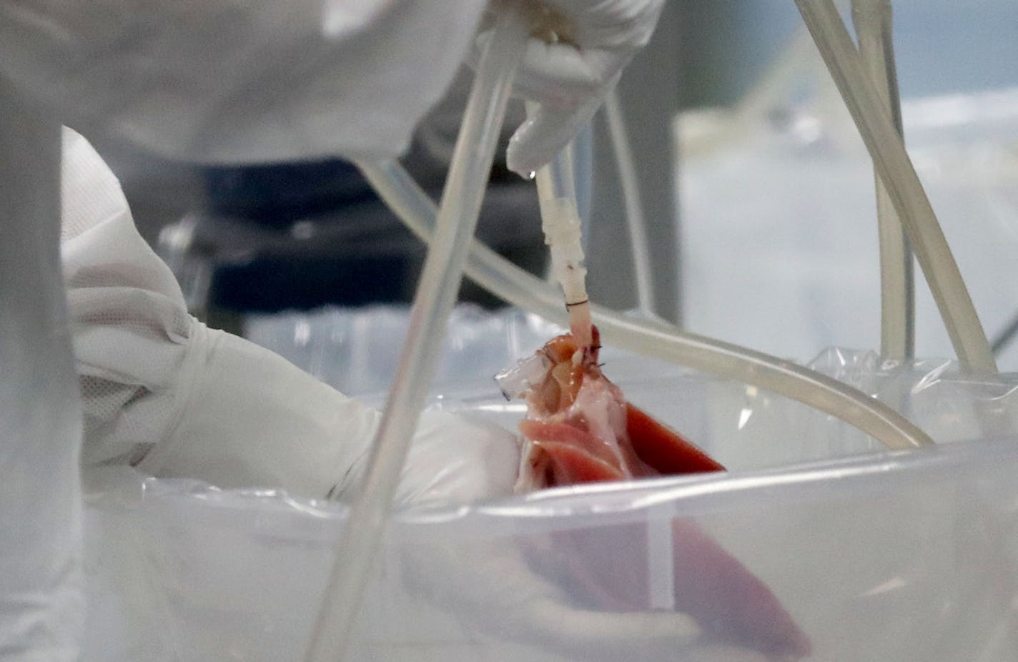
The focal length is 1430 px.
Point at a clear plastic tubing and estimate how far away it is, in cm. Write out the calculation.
Location: (652, 329)
Edge pixels: (362, 170), (928, 443)
Apparent span = sqrt((928 - 362)^2 + (443 - 170)^2) = 628 px
Physical span: about 37.0 cm
Depth = focal length * physical span / apparent span = 1430 * 37.0 / 628 = 84.3 cm
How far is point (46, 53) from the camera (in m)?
0.566
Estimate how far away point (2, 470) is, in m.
0.637
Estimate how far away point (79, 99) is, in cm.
56.9
